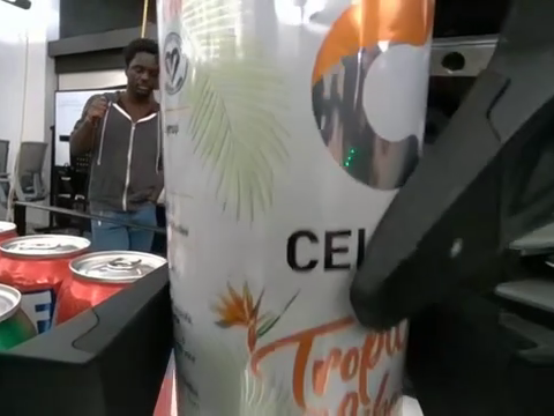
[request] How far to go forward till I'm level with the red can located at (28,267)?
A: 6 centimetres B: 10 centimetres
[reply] B
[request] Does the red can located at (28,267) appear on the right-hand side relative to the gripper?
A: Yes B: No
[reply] B
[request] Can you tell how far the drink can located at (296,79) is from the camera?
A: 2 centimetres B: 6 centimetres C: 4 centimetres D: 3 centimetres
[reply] B
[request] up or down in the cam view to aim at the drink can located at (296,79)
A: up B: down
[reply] A
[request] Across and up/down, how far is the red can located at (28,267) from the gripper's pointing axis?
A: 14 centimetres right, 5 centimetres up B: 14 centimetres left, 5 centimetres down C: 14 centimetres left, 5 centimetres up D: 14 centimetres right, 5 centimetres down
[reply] B
